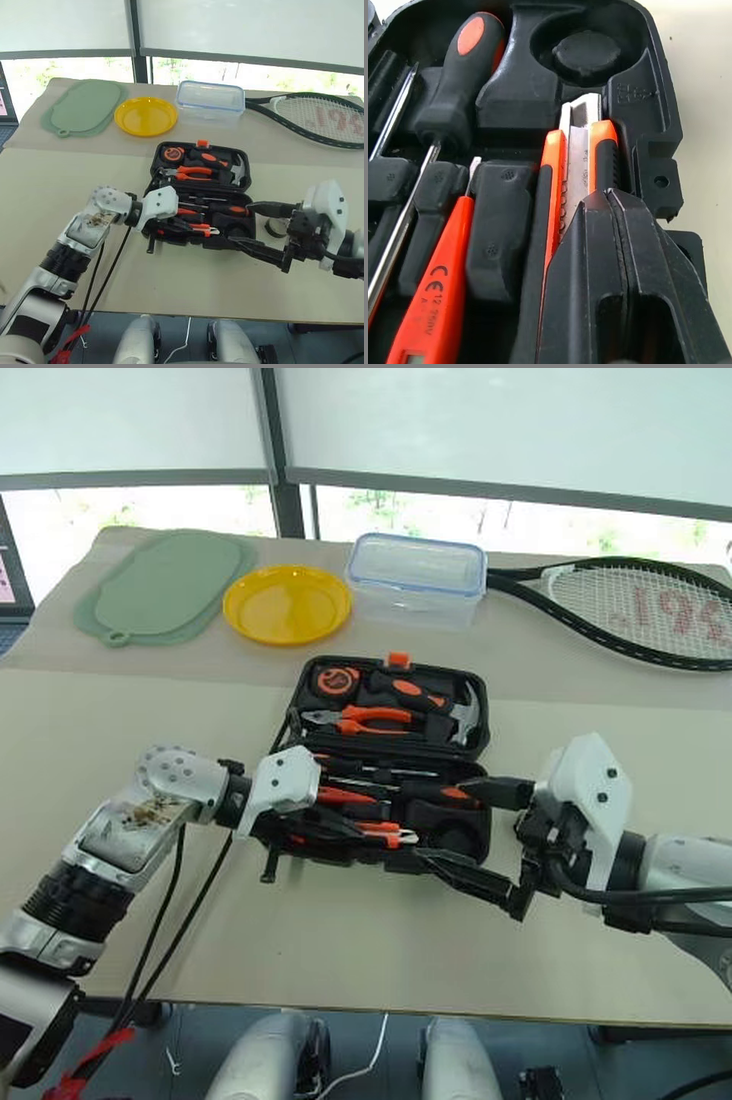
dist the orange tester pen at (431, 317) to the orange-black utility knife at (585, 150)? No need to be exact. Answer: 75 millimeters.
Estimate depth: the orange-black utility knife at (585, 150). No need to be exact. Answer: 125 millimeters.
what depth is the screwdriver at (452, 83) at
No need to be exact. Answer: 150 millimeters.
